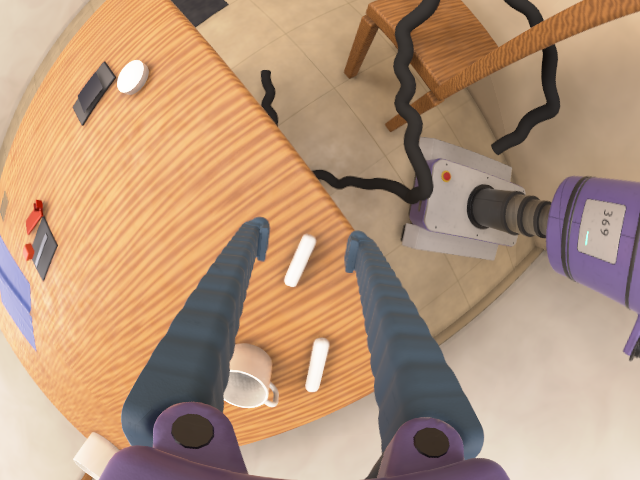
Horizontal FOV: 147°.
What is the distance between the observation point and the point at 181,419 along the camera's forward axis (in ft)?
0.123

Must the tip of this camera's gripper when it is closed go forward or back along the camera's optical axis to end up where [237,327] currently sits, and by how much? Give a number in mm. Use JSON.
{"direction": "back", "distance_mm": 179}

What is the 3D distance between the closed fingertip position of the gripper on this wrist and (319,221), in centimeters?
9.6

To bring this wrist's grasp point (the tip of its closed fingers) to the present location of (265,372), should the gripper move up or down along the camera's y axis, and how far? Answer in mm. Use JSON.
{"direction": "down", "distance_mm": 228}

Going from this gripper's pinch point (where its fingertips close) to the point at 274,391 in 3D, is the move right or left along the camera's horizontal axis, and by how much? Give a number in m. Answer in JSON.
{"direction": "left", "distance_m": 0.075}

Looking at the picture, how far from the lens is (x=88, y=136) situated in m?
0.328

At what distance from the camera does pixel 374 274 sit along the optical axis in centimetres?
17.6

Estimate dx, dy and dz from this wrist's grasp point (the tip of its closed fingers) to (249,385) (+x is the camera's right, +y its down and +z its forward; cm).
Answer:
(-12.6, 28.7, 12.6)

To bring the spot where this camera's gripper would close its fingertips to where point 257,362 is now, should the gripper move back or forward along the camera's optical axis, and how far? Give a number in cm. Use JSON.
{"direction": "forward", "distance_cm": 9.0}

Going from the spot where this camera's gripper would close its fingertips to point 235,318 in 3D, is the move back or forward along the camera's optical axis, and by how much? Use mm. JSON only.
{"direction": "back", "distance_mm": 185}

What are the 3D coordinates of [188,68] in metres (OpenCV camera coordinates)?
(-0.229, -0.299, 0.320)

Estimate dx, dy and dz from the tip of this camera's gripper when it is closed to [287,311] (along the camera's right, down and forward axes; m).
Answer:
(-0.042, 0.121, 0.121)

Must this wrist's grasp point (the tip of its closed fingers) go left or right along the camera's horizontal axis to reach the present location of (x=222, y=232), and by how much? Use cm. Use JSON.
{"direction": "left", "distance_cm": 14.5}

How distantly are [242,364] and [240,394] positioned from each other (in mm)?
95

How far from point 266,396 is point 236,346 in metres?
0.111

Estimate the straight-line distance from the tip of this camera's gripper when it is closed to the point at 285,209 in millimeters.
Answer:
105

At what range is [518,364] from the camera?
787mm

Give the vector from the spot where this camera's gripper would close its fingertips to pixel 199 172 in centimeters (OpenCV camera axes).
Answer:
(-18.1, -11.5, 6.2)

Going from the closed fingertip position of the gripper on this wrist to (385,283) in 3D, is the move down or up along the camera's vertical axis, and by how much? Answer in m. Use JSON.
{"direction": "down", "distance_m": 0.024}

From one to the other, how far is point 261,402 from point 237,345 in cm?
11.7
